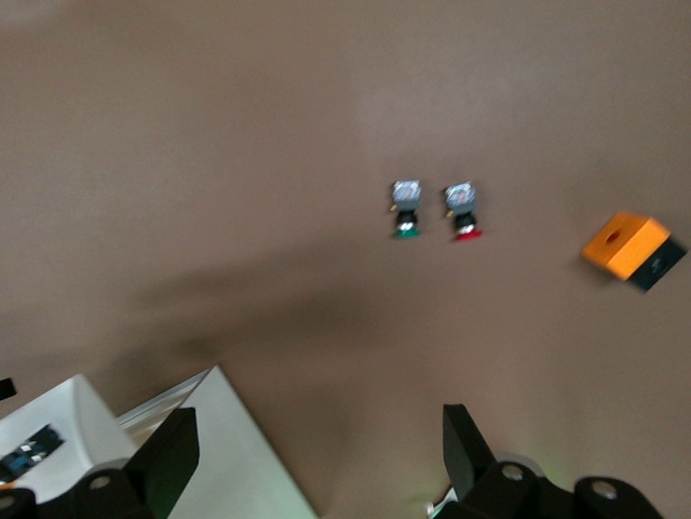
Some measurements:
Query: Check: the point at (487, 230) nearer than 1 m to camera? Write 1 for yes and 0 for no.
Result: 1
Query: How far away does the point at (456, 174) sit from the point where this was shot? In metres, please.
Result: 0.587
Query: If you measured straight from the point at (198, 307) to the point at (347, 273) with a ruler, what would you get? In metres, please.
Result: 0.249
Query: From where this photo was taken, how far away is the point at (80, 321)? In metres, please.
Result: 0.696
Query: Determine the distance from the point at (487, 230) to the point at (431, 237). In metres, please.
Result: 0.080
Query: Estimate depth: the point at (198, 307). In metres, please.
Result: 0.670
